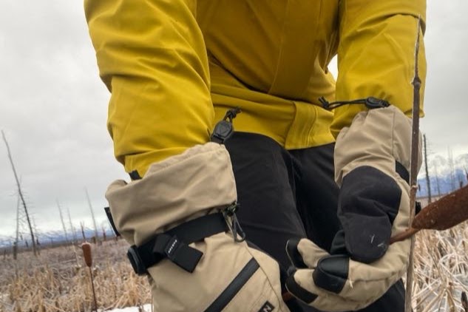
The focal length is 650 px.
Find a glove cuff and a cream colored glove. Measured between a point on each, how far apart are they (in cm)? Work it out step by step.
Glove cuff: at (173, 193), depth ~ 81.9 cm
Cream colored glove: at (201, 271), depth ~ 80.9 cm
Difference across the image ~ 10.4 cm
Depth difference = 81.9 - 80.9 = 1.0 cm
Total distance = sqrt(difference across the image**2 + depth difference**2) = sqrt(10.4**2 + 1.0**2) = 10.4 cm
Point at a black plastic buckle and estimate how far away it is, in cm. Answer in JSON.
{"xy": [177, 252], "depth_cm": 80.3}
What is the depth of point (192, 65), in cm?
92.8
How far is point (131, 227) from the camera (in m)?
0.829
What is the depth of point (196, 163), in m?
0.832
